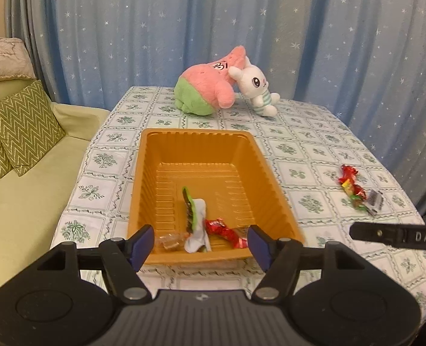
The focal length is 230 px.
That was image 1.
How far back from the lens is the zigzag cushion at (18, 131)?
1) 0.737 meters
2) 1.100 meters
1)
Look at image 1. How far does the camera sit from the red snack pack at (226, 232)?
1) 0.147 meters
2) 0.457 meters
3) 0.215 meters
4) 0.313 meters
4)
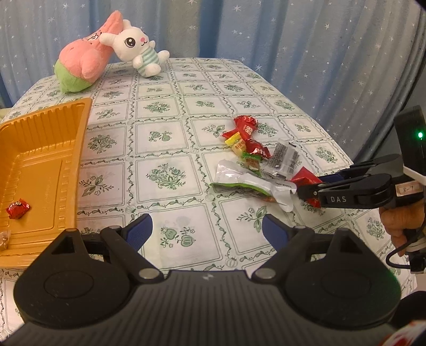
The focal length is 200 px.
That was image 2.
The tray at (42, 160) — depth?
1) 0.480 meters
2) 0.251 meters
2)
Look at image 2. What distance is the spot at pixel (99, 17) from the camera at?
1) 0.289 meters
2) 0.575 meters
2)
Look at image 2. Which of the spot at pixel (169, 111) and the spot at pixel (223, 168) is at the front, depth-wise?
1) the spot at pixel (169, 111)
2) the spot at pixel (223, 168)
2)
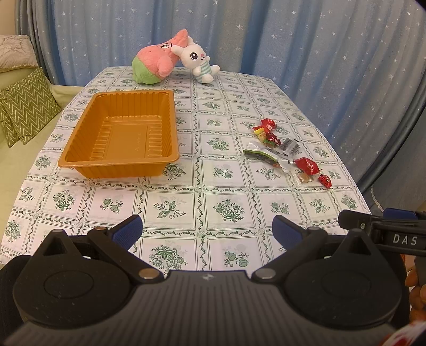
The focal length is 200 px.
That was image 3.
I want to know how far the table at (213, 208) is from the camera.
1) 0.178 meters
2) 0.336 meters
2)
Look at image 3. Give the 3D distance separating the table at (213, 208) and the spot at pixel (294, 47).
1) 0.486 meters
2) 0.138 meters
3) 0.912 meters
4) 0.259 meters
3)
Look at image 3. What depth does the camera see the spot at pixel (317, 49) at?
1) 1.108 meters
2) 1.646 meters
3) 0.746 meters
3)
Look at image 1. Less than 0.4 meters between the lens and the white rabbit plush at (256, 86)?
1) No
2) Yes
1)
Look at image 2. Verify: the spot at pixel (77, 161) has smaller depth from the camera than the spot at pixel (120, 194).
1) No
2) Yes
2)
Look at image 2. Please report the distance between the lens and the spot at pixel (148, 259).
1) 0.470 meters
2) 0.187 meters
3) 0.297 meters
2)
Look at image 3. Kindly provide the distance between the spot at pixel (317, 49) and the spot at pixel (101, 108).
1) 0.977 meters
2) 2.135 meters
1)
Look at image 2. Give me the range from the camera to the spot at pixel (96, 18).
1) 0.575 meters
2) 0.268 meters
1)
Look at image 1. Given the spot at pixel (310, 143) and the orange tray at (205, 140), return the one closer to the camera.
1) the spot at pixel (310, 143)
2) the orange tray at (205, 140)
2)
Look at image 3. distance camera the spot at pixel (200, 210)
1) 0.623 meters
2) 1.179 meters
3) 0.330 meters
3)
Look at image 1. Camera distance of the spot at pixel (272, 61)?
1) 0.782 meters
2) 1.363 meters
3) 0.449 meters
1)
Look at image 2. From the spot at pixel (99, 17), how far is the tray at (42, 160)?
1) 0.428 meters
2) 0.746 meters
2)
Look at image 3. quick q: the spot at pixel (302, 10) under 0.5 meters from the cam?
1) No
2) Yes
1)
